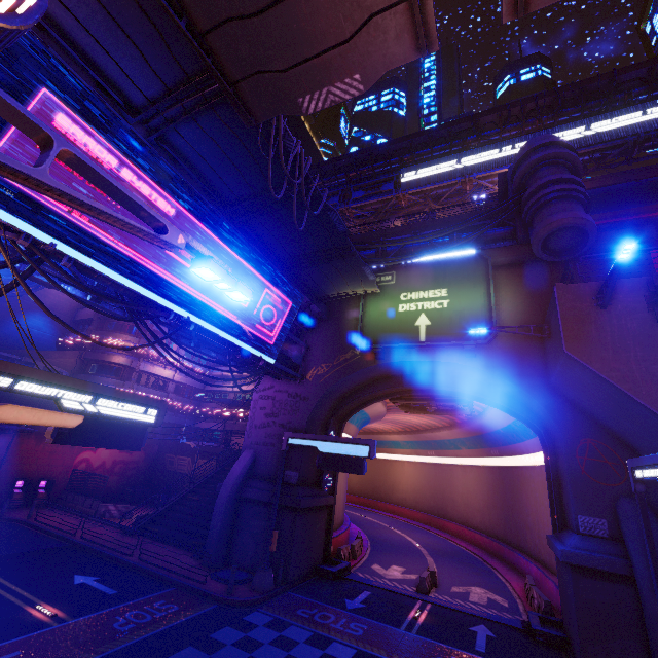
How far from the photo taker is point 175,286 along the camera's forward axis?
12688mm

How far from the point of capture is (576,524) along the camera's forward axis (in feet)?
44.3

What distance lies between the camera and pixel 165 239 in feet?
8.93

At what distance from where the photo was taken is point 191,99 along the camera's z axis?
1005cm

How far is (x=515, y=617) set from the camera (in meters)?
16.8

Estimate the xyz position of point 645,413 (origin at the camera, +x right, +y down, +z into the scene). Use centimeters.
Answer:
(1029, 276, 1070)

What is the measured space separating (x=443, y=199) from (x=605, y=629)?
1675 inches

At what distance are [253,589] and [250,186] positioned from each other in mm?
18172

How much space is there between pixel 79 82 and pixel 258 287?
928 cm

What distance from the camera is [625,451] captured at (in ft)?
45.0

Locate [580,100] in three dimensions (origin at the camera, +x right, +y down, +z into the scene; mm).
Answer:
(28079, -25553, 36750)

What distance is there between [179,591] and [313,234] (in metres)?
17.3

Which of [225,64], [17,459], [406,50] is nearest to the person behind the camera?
[406,50]

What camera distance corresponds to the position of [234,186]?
1310 cm

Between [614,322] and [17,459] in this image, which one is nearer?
[614,322]

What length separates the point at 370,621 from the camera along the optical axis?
47.0 ft

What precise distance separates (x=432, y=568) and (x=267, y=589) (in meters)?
11.0

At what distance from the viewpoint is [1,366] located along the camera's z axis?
7.49 metres

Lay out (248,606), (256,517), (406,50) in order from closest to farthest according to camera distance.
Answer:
(406,50), (248,606), (256,517)

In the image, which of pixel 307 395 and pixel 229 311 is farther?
pixel 307 395

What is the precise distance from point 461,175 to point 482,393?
3129 cm

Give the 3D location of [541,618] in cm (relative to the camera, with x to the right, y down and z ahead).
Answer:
(1043, 1421, 1616)

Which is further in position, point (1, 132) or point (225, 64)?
point (1, 132)
